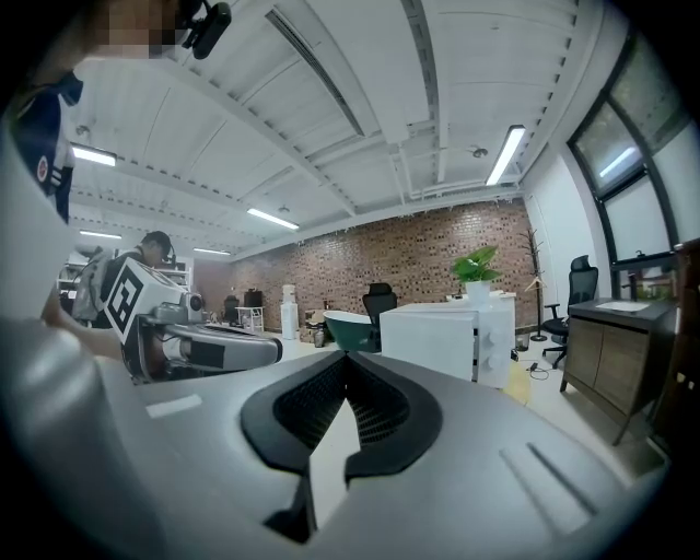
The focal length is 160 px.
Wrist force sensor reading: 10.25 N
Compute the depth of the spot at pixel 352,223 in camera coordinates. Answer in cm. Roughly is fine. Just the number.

349

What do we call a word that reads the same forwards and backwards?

A word that reads the same in both directions is called a palindrome.

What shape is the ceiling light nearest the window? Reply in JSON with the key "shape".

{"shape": "long rectangle"}

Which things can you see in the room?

I can see people, office chairs, a potted plant, a green tub-shaped object, a white counter, a wooden cabinet, a window and ceiling lights.

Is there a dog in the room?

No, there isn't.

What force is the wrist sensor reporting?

The wrist sensor is reporting 10.25 N.

